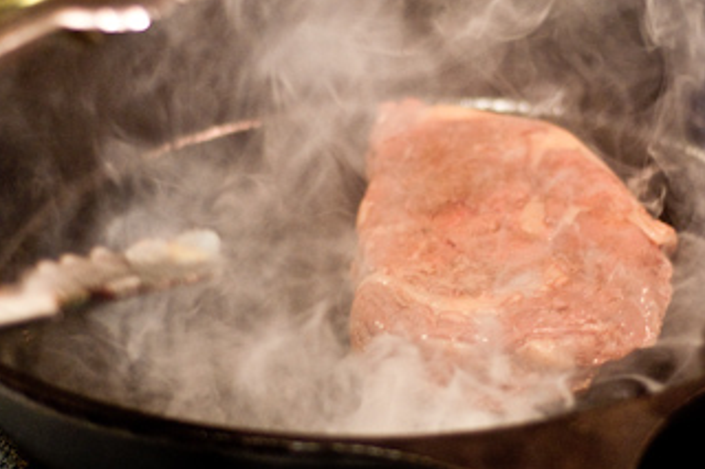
<question>I need the width of the seared steak.
Options: 8.8 centimeters | 17.6 centimeters</question>
<answer>8.8 centimeters</answer>
<question>How far is the metal tongs seen at (34, 296) from where the picture was taken?
Options: 11.2 centimeters | 5.7 centimeters | 22.2 centimeters | 43.7 centimeters</question>
<answer>43.7 centimeters</answer>
